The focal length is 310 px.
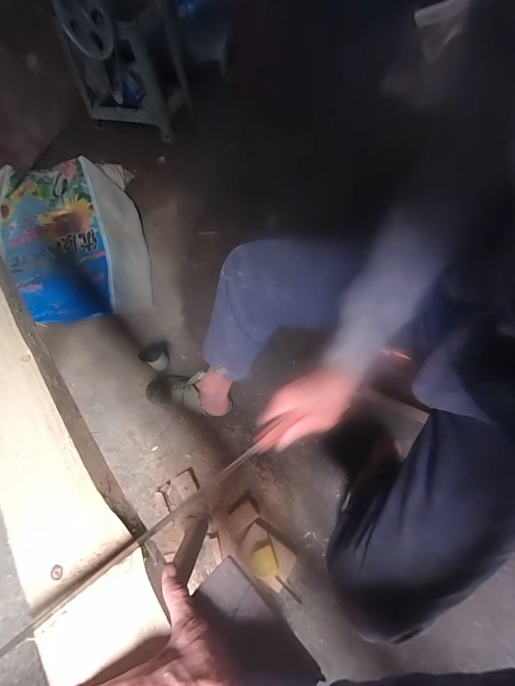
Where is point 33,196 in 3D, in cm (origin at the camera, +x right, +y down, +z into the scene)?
(-91.0, -59.1, 125.8)

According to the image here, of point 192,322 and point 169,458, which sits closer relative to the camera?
point 169,458

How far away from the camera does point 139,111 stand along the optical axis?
1.42 m

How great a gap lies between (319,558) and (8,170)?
5.803 feet

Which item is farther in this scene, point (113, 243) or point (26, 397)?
point (113, 243)

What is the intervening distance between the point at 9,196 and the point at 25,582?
57.42 inches

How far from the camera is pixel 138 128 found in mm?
1576

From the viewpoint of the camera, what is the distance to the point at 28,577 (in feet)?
1.05

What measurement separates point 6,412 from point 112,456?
0.47 m

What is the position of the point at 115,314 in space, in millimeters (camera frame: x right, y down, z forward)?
(-472, -92, 1019)

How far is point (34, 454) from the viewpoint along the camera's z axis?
38.5cm

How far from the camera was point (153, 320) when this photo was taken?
1.04 meters

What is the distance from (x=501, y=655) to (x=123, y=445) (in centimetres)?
94.6

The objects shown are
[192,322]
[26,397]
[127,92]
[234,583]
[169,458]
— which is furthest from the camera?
[127,92]

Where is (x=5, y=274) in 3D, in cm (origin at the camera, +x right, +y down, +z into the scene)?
(-48.2, -13.0, 58.5)

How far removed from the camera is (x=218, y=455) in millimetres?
824

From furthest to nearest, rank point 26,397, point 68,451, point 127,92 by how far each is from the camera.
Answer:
point 127,92, point 26,397, point 68,451

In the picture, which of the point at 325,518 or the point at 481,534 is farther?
the point at 325,518

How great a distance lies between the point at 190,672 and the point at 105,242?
120.1cm

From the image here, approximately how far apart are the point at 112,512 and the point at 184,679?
0.544 ft

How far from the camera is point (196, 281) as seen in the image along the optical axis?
109.5 centimetres

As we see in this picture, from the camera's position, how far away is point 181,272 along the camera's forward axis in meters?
1.10

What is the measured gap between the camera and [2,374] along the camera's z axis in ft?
1.50
